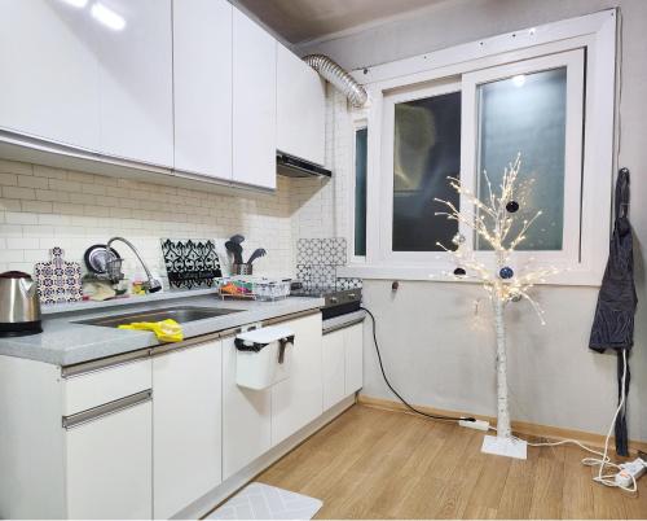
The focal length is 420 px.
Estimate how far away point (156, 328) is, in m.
1.52
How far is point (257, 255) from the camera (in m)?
2.87
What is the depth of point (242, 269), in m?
2.82
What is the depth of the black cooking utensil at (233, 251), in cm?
283.2
